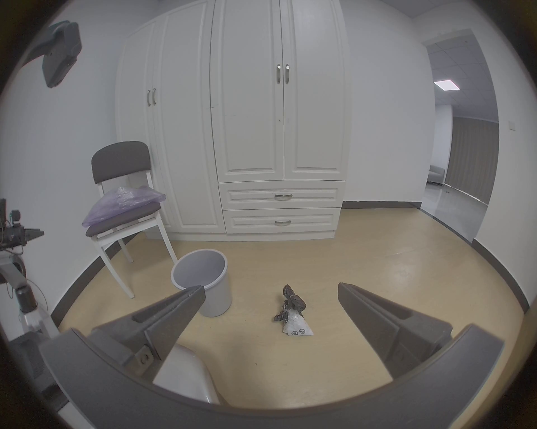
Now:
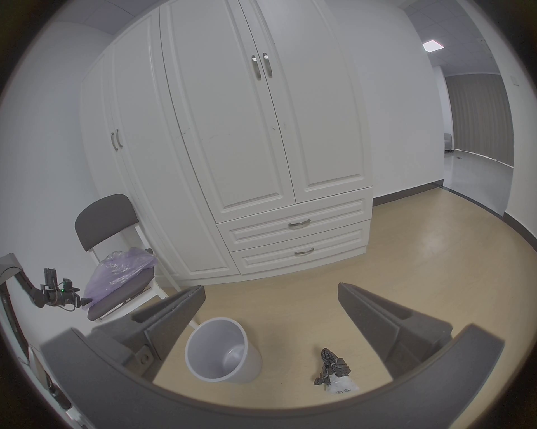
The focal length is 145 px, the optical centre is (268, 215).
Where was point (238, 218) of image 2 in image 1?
[236, 182]
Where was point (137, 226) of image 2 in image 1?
[148, 173]
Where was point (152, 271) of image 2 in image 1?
[158, 204]
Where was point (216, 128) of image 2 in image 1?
[238, 109]
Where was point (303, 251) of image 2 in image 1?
[281, 221]
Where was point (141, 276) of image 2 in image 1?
[148, 206]
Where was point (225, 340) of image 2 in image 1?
[204, 276]
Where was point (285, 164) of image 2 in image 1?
[282, 148]
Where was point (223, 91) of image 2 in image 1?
[250, 84]
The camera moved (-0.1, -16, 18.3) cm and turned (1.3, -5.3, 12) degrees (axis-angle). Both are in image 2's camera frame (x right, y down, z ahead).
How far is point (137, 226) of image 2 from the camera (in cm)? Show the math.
In image 1: (148, 173)
Lens distortion: too large to triangulate
Depth ≈ 64.5 cm
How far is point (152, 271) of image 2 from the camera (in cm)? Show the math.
In image 1: (158, 204)
Lens distortion: too large to triangulate
Depth ≈ 46.4 cm
